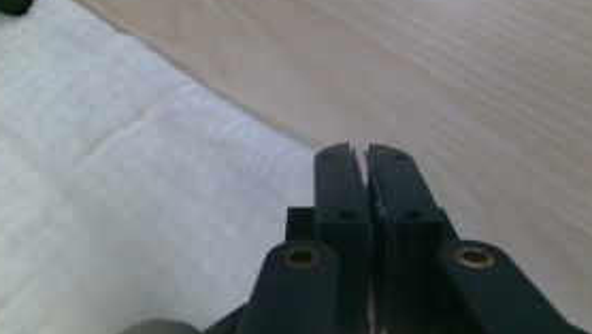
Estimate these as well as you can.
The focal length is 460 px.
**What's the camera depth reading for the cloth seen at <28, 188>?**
About 18.9 cm

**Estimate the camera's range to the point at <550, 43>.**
About 17.5 cm

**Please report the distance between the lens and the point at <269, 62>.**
About 20.1 cm

